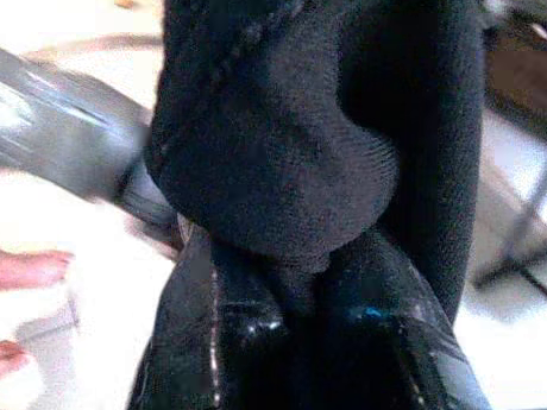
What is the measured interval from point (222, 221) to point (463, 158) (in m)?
0.035

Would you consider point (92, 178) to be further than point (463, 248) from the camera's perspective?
Yes

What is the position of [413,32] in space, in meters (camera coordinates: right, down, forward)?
(0.017, -0.021, 0.060)

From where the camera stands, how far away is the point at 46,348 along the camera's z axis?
3.061 feet

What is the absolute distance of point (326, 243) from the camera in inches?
2.43

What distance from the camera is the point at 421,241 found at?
7.5cm

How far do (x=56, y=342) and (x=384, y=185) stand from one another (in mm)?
1036

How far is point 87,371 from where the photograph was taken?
2.959ft

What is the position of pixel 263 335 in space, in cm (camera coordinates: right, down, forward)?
(-0.1, 1.6, 5.6)

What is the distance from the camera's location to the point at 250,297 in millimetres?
57

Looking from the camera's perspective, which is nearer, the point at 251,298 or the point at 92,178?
the point at 251,298

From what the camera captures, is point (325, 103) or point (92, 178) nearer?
point (325, 103)

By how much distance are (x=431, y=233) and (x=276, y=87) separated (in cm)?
3.6

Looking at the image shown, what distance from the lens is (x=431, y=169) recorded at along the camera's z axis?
2.70 inches

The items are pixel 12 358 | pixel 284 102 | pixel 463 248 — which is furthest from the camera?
pixel 12 358

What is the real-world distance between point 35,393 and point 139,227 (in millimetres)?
835

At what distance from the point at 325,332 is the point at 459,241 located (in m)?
0.029

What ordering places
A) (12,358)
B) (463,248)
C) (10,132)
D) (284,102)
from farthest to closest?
(12,358)
(10,132)
(463,248)
(284,102)

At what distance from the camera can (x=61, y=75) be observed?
218 millimetres

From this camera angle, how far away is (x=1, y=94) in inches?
7.94

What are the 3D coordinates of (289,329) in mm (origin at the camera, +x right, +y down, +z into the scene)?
(2, 16, 60)

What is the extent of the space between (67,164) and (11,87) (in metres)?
0.041

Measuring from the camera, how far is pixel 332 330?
6.0cm
